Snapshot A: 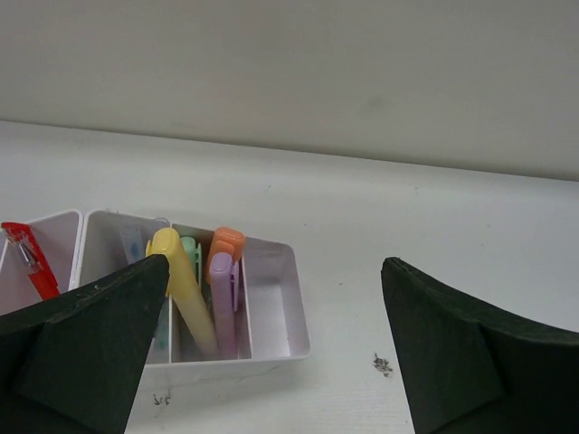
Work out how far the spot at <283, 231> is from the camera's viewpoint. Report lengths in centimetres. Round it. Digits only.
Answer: 39
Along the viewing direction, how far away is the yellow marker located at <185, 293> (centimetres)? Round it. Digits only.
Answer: 21
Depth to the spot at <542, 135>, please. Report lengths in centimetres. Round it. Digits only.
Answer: 45
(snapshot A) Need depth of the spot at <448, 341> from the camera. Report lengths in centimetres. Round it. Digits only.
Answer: 9
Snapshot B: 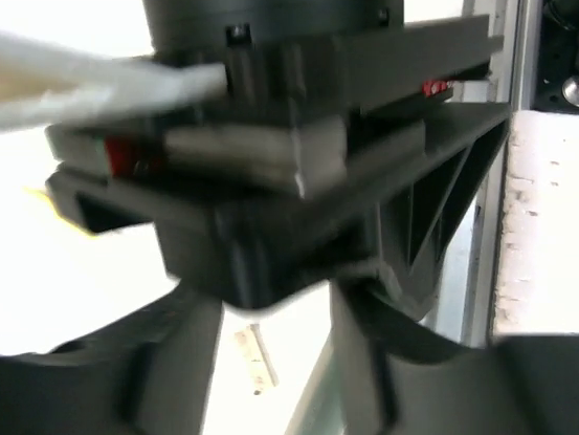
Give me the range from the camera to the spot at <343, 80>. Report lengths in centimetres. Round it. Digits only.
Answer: 6
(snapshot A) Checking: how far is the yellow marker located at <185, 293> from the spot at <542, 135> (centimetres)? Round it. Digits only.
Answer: 48
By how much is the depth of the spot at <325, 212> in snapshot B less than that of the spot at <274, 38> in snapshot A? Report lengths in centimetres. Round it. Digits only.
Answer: 26
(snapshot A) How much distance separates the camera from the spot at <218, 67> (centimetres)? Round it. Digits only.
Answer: 35
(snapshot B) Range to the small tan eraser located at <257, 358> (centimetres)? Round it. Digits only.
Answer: 32
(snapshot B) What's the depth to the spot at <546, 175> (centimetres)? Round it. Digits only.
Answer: 32
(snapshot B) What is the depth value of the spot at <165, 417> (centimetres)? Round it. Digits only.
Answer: 10
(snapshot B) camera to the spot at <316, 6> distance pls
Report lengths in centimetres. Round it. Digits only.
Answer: 7
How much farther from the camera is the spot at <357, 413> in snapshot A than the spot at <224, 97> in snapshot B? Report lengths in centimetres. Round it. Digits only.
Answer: 24
